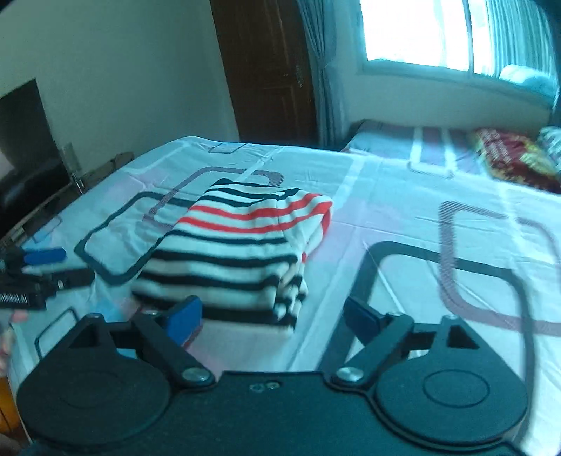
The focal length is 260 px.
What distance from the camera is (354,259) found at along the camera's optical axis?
348 millimetres

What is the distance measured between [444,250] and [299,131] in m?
1.909

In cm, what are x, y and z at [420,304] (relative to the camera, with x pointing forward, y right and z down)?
(26.8, 16.6, 7.6)

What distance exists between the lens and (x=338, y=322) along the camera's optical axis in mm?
276

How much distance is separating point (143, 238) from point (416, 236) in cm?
48.2

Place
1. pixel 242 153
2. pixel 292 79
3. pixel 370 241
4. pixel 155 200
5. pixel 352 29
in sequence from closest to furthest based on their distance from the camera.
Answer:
1. pixel 370 241
2. pixel 155 200
3. pixel 242 153
4. pixel 352 29
5. pixel 292 79

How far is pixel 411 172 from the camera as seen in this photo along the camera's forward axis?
1.603ft

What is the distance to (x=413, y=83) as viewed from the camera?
1.418 m

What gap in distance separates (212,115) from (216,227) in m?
2.160

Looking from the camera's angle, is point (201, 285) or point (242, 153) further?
point (242, 153)

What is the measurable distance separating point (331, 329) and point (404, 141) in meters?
1.487

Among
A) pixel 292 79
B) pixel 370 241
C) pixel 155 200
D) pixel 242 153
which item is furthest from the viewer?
pixel 292 79

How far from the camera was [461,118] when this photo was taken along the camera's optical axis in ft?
4.535

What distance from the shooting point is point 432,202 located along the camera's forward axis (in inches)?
16.14

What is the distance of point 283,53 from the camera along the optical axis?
5.428 ft

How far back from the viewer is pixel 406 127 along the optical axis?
5.188 ft

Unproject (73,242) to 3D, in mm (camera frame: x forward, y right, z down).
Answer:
(464, -468, 6)

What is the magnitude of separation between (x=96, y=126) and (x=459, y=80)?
100.71 inches

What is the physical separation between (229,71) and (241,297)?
7.532ft

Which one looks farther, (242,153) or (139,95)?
(139,95)

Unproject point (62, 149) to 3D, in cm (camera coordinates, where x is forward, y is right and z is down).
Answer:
(103.9, -123.0, -51.3)

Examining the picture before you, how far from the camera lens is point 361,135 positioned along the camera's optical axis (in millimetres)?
1501

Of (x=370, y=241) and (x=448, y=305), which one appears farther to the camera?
(x=370, y=241)
